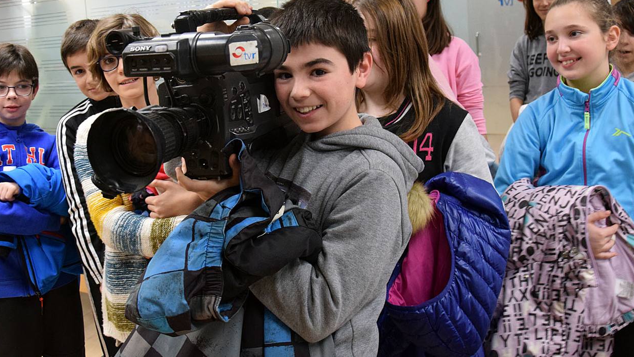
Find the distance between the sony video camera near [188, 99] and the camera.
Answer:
1.43 metres
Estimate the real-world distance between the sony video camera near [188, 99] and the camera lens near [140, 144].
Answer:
0.12 metres
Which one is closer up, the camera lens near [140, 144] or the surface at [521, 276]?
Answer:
The camera lens near [140, 144]
